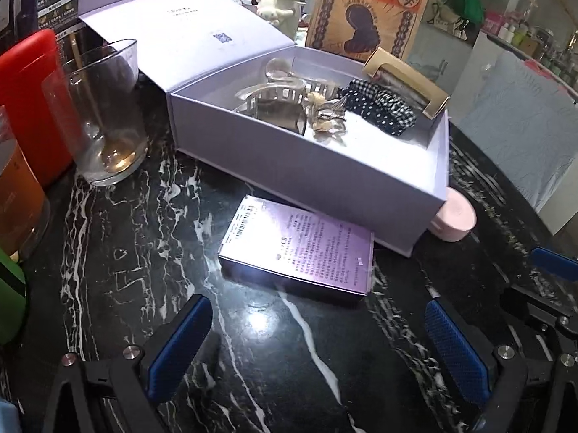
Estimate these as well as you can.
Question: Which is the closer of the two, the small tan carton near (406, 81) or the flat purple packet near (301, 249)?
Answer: the flat purple packet

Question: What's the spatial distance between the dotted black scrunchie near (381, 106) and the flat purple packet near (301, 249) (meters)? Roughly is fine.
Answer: 0.21 meters

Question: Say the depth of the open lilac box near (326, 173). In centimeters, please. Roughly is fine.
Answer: 16 centimeters

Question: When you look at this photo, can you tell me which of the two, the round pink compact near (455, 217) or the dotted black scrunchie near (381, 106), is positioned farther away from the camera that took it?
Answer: the dotted black scrunchie

